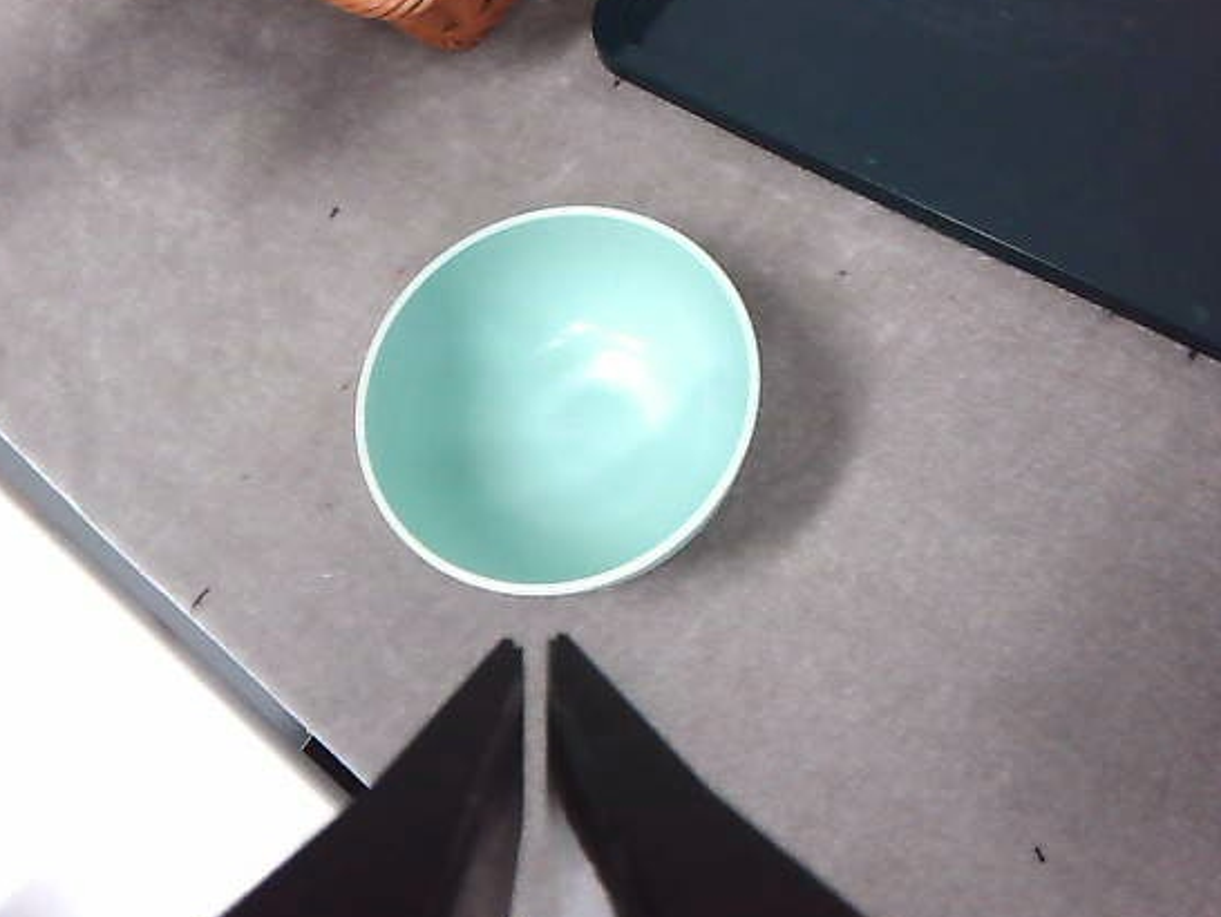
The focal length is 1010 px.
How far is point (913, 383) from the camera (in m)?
0.32
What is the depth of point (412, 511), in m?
0.30
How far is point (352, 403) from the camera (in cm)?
37.3
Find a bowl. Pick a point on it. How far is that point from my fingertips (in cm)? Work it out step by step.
Where the fingertips would meet: at (538, 671), depth ≈ 12.3 cm
Bowl: at (557, 399), depth ≈ 34.5 cm
Forward = object depth - fingertip depth = 34.5 - 12.3 = 22.2 cm
Right of the fingertips ≈ 0.9 cm
Down from the fingertips ≈ -4.0 cm
Straight-line distance = √(forward² + right² + down²) = √(22.2² + 0.9² + (-4.0)²) = 22.6 cm
